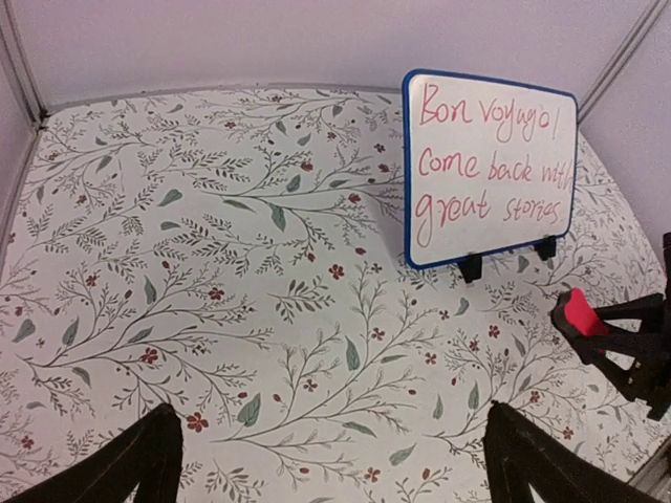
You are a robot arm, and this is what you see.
Which half, bottom or top, does the whiteboard at (490,141) occupy after the frame is given a three-quarter turn clockwise?
Answer: Top
To push the red writing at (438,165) out of the shot without it ever being centred, should the camera turn right or left?
Answer: Left
To bring the red writing to the middle of the view, should the image content be dragged right or left?
Answer: Left
